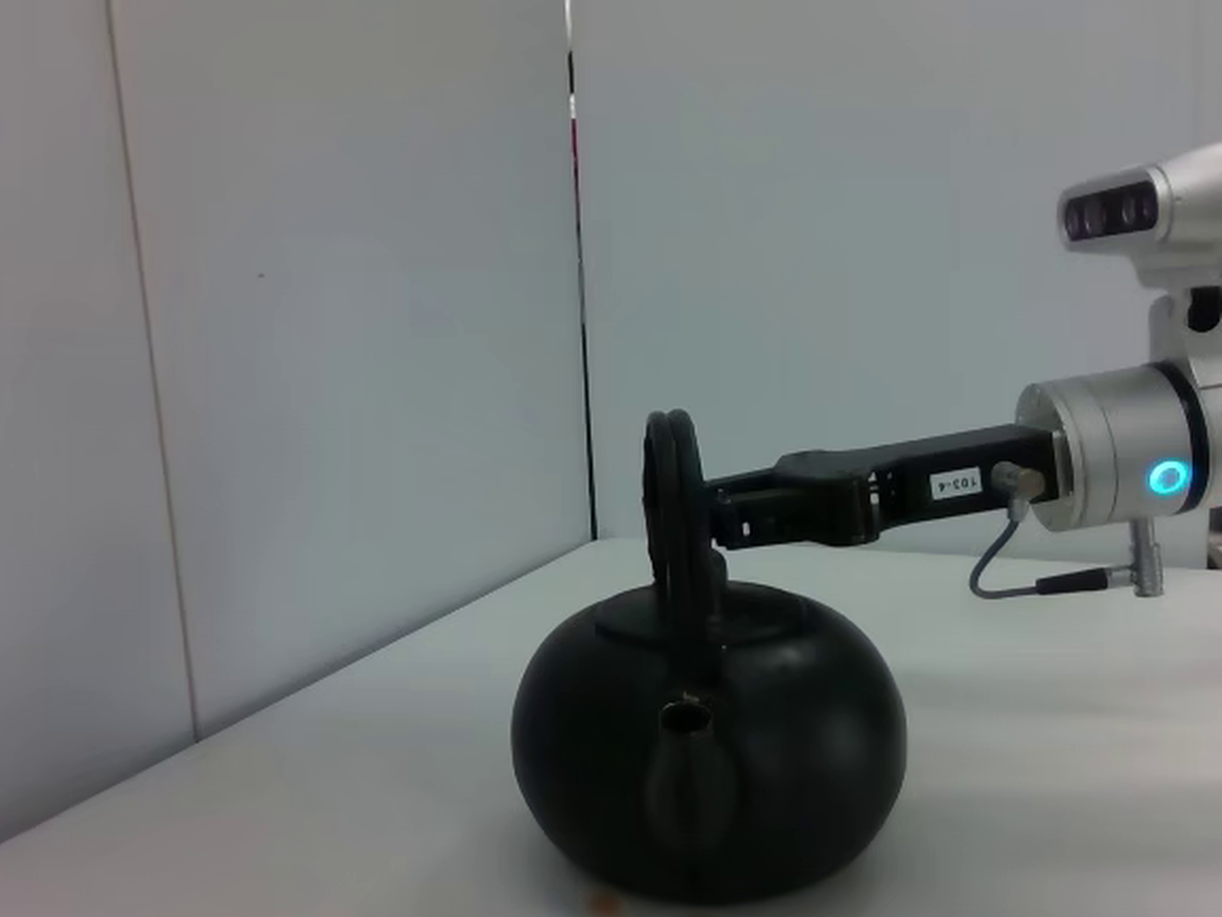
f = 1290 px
Any idea how far the handle at (672, 496) is from the teapot at (712, 740)?
(1) 5.9 in (2) 3.0 in
Answer: (2)
How far should the jaws open to grab the handle? Measure in inches.
Answer: 0.8 in
The handle — real length?
(1) 2.9 in (2) 5.0 in
Answer: (1)
